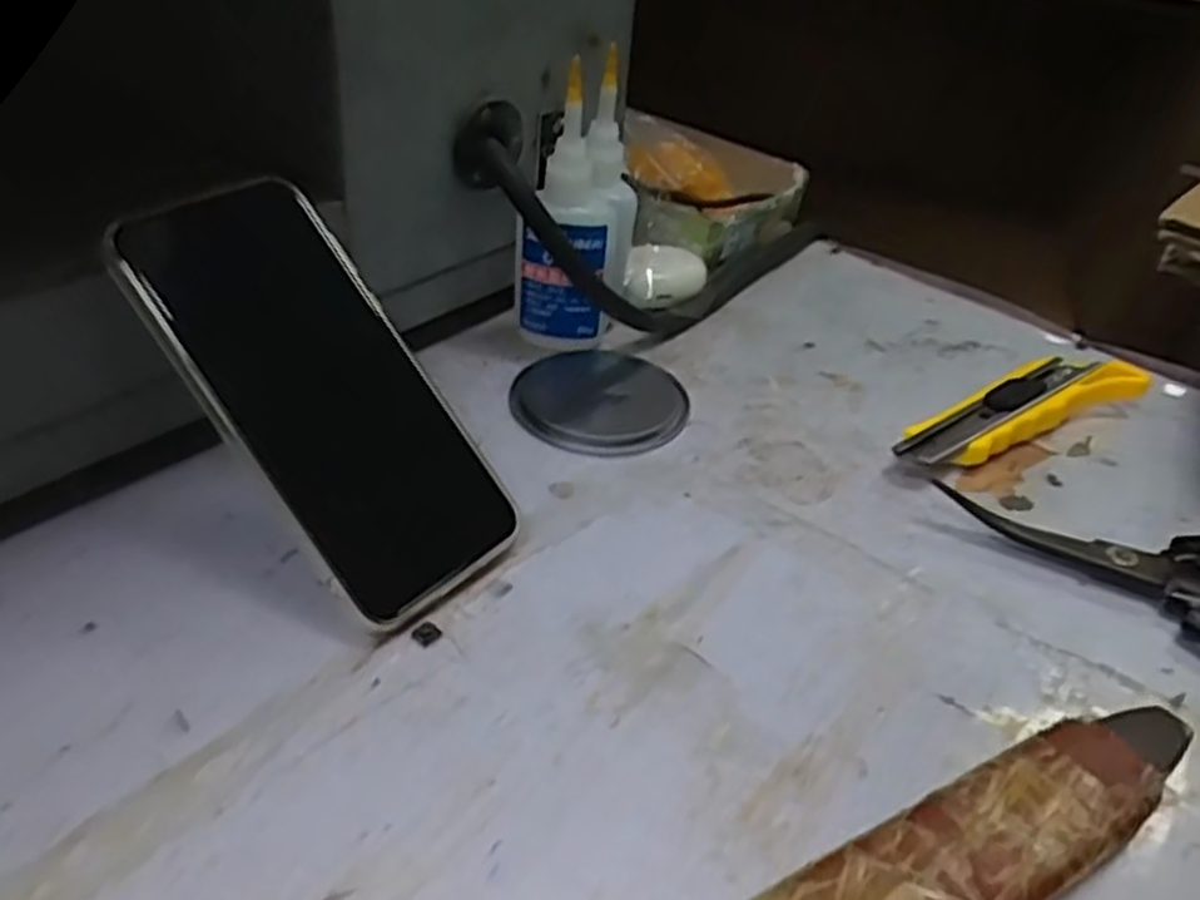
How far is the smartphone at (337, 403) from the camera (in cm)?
33.9
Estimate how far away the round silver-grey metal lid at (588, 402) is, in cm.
44.1
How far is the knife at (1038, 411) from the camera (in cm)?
44.4
